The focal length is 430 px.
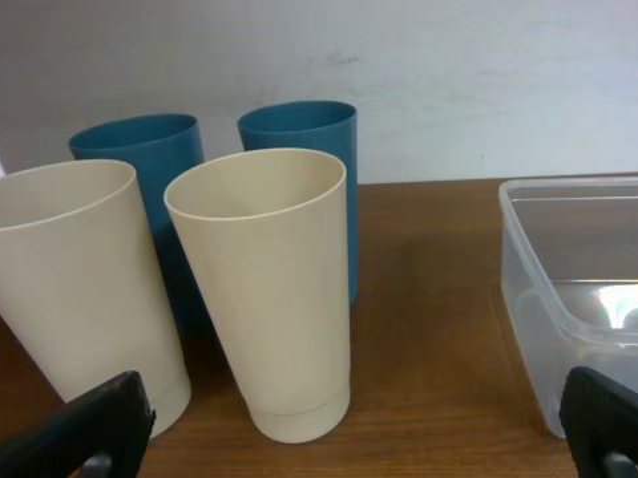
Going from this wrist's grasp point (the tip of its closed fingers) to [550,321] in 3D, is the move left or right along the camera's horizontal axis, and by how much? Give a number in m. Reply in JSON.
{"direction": "right", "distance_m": 0.114}

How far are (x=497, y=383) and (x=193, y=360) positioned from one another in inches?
9.21

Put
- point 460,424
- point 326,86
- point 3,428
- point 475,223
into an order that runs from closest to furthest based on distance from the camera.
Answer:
point 460,424
point 3,428
point 475,223
point 326,86

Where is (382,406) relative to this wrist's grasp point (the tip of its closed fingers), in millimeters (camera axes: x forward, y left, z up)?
(197, -35, -81)

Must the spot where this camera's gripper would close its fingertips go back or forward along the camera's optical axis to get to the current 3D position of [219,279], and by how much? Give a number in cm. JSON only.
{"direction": "forward", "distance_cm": 10.8}

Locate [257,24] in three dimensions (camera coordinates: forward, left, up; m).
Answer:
(0.543, 0.075, 0.266)

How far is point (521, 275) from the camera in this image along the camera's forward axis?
279mm

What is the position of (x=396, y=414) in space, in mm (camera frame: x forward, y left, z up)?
(285, -52, -118)

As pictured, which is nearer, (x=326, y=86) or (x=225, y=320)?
(x=225, y=320)

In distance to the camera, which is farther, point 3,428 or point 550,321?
point 3,428

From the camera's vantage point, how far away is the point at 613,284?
0.362 meters

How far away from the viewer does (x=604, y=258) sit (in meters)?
0.354

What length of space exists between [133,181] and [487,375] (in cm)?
26.3

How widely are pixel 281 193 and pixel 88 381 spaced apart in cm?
15.2

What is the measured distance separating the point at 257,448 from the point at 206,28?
0.492m

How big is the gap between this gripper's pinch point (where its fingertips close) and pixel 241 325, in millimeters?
133

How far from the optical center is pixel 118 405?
0.287 ft

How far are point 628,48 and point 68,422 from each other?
0.661 m

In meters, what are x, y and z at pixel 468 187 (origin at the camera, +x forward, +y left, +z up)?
(0.577, -0.206, 0.070)

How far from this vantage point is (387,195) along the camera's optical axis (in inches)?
22.98

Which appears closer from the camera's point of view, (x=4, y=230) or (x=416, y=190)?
(x=4, y=230)

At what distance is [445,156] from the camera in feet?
1.958

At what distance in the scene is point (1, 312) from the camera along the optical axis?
231mm

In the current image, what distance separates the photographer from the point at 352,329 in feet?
1.186

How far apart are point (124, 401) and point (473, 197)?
529mm

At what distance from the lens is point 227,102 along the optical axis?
59.6cm

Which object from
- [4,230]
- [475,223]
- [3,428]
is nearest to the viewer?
[4,230]
